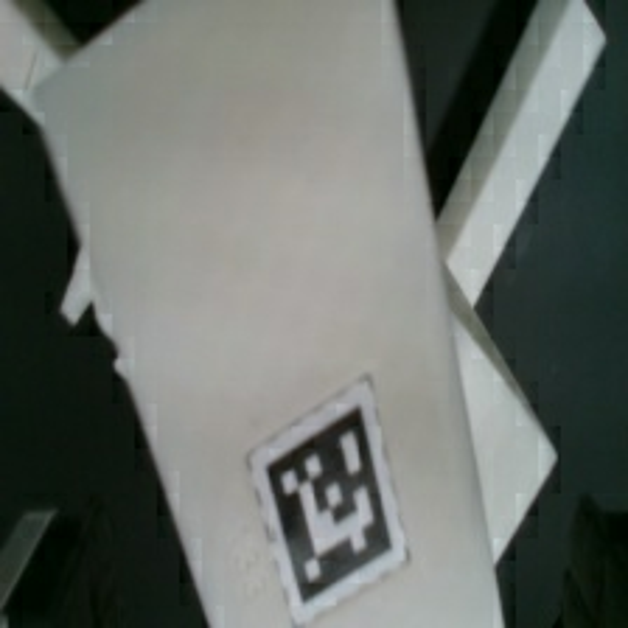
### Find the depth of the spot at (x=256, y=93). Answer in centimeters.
Roughly 7.1 cm from the viewpoint.

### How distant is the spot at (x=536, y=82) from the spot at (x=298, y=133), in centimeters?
roughly 18.0 cm

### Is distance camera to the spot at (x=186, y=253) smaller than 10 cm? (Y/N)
Y

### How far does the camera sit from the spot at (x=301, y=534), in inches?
The camera is 3.4 in from the spot at (x=301, y=534).

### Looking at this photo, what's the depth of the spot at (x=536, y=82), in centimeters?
It's roughly 21.1 cm from the lens.

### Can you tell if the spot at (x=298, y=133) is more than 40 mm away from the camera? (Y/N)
Y

